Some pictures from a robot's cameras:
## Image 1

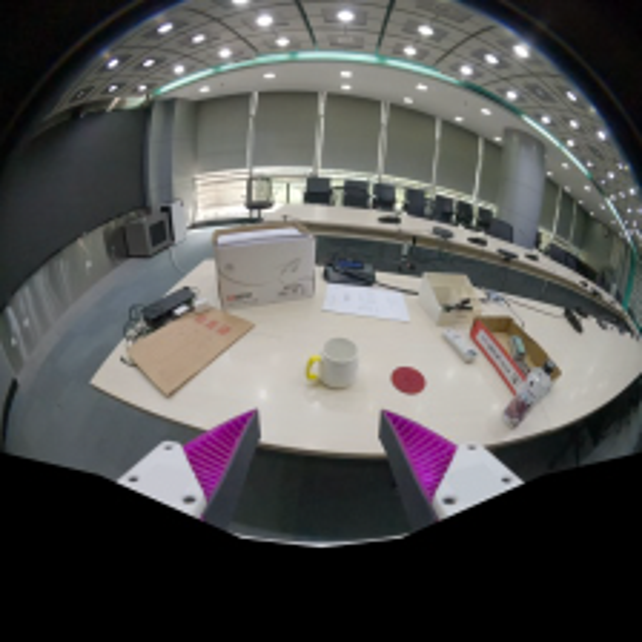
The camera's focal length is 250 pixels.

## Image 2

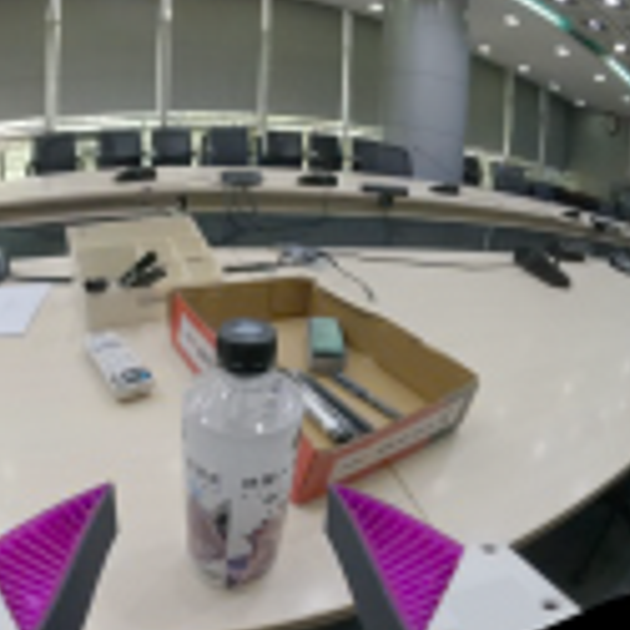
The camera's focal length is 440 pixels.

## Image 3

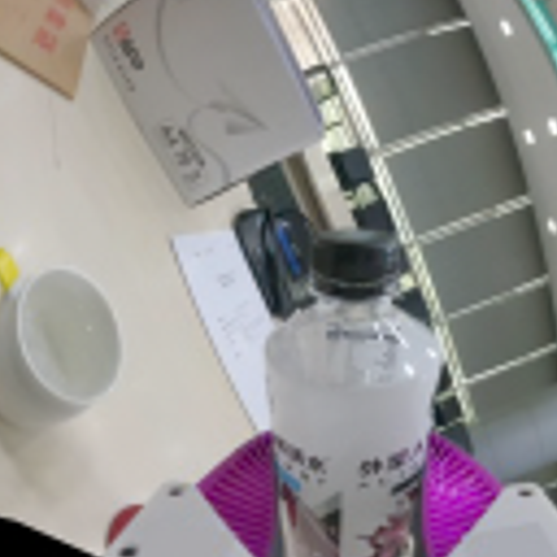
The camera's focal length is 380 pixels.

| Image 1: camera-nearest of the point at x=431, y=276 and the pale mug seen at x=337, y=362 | The pale mug seen at x=337, y=362 |
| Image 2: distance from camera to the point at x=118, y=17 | 4006 mm |
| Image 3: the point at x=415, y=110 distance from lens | 4551 mm |
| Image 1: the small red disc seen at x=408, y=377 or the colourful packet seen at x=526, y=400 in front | The colourful packet |
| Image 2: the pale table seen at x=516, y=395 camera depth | 566 mm |
